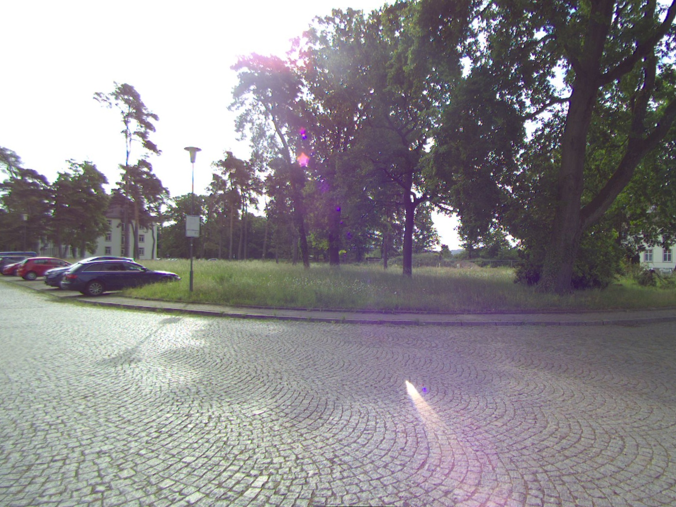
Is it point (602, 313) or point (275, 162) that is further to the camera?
point (275, 162)

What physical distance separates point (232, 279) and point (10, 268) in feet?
93.3

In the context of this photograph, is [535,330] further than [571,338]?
Yes

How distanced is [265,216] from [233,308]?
1079 inches

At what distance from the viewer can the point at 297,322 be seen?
401 inches

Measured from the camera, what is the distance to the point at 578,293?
14801 mm

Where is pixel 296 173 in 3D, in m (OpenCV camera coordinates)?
(-3.62, -6.77, 37.15)

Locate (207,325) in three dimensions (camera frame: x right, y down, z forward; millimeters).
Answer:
(-2856, 1522, 9290)

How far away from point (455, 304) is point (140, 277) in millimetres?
13760

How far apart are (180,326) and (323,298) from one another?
5040 millimetres

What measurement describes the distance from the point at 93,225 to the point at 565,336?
279 ft

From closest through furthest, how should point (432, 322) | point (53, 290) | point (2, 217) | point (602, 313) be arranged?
point (432, 322)
point (602, 313)
point (53, 290)
point (2, 217)

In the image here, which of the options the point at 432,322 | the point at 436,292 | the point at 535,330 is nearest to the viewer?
the point at 535,330

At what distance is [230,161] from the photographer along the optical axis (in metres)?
73.8

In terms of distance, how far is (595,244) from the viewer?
17033mm

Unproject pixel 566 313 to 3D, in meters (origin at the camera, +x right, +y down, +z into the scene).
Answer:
(6.84, 1.71, 12.08)

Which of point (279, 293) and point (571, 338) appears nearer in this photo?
point (571, 338)

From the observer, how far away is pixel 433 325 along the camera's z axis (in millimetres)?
10130

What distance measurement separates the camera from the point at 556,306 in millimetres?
12988

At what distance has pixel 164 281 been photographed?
1680 centimetres

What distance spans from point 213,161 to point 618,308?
70.9 metres

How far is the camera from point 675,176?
59.4 ft

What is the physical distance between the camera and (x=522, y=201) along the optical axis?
16.7 m
